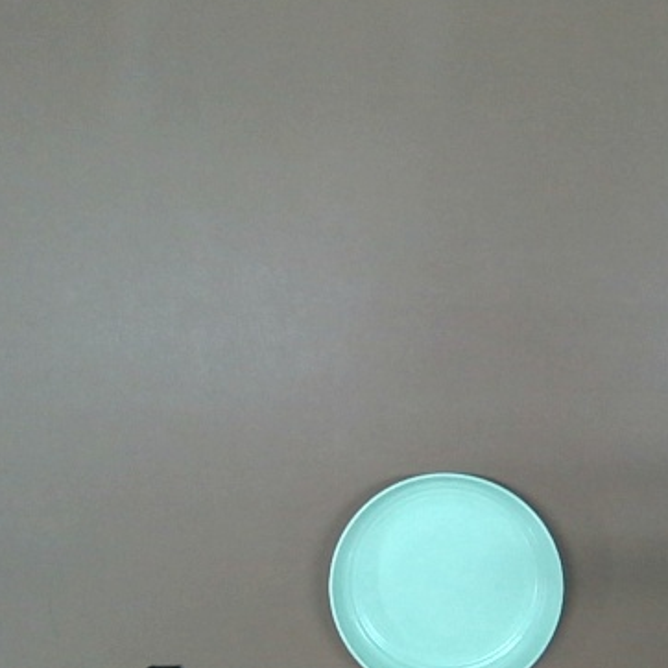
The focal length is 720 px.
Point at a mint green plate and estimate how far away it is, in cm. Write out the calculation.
Location: (445, 576)
Edges: (331, 587), (563, 587)
Size in pixels = 563 - 331 = 232 px
Actual size ~ 19.9 cm
Distance = focal length * actual size / size in pixels = 720 * 19.9 / 232 = 61.8 cm
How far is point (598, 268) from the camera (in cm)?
61.3
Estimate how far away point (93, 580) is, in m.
0.635
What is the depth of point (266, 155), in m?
0.607
